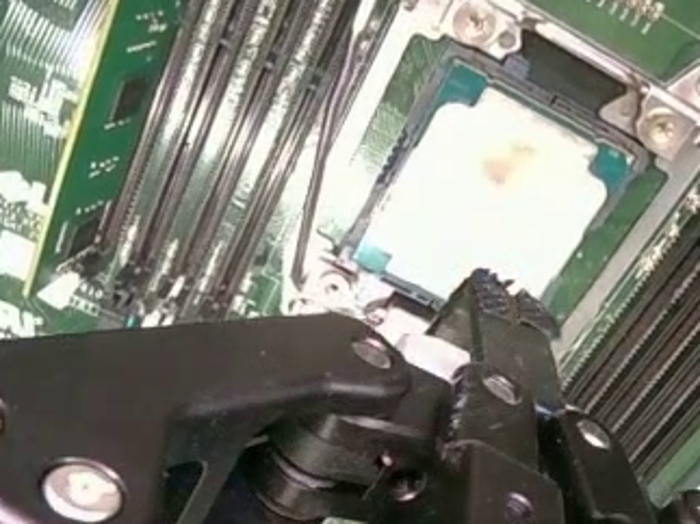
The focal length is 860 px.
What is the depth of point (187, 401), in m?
0.086
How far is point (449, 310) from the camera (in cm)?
16.3
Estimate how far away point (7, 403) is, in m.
0.073
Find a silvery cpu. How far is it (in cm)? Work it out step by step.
Pixel: (490, 191)
Endpoints: (444, 294), (543, 106)
Apparent size = √((543 − 444)² + (294 − 106)²) = 212 px
Real size ≈ 4.9 cm
Distance from the camera = focal length × real size ÷ apparent size = 860 × 4.9 ÷ 212 = 19.9 cm
